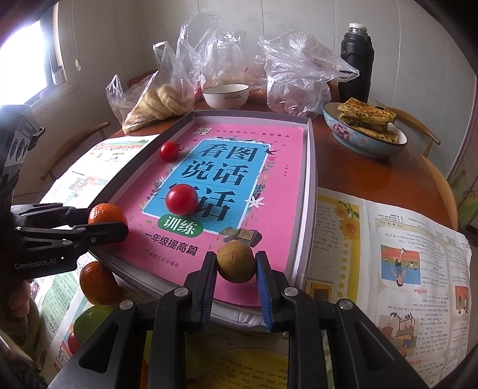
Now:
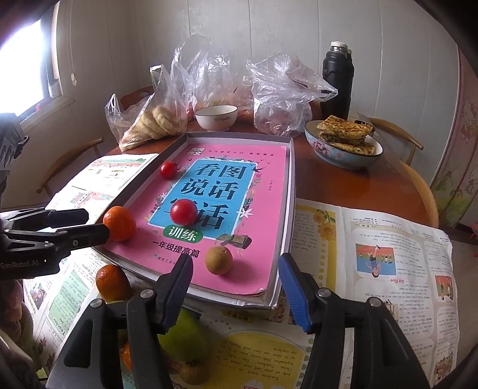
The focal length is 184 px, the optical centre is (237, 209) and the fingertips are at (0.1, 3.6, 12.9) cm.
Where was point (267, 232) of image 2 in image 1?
[280, 227]
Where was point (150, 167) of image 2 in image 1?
[149, 148]
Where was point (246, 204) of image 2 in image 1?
[256, 192]
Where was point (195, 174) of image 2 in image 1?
[199, 155]
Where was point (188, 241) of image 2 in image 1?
[185, 234]
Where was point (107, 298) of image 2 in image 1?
[91, 298]
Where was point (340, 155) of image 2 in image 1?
[364, 141]
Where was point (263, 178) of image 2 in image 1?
[277, 161]
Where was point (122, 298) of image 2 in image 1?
[108, 300]
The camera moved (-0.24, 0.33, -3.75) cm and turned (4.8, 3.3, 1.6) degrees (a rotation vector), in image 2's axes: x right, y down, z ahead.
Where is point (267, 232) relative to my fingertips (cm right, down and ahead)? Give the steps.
Match in image 1: (280, 227)
Lens distortion: small
Corrected for the turn = (280, 227) rotated by (-4.8, -3.3, -1.6) degrees = (270, 241)
Parallax in y = 241 - 232 = 9 px, too small to triangulate
Depth by eye ≈ 20.0 cm
Right of the camera = (x - centre x) × depth / focal length = (267 - 237) × 20.0 / 184 = 3.3 cm
Down from the camera = (y - centre y) × depth / focal length = (232 - 209) × 20.0 / 184 = 2.5 cm
From the fingertips = (right, down, depth) - fingertips = (3.3, 2.5, 20.0) - (0.1, 3.6, 12.9) = (3.2, -1.1, 7.1) cm
Between the fingers? no
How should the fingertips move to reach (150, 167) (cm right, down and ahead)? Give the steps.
Match in image 1: (149, 148)
Lens distortion: too large to triangulate
Depth by eye ≈ 27.9 cm
Right of the camera ≈ -14.6 cm
Down from the camera ≈ -7.0 cm
From the fingertips = (right, down, depth) - fingertips = (-14.6, -7.0, 27.9) - (0.1, 3.6, 12.9) = (-14.7, -10.6, 15.0) cm
Between the fingers? no
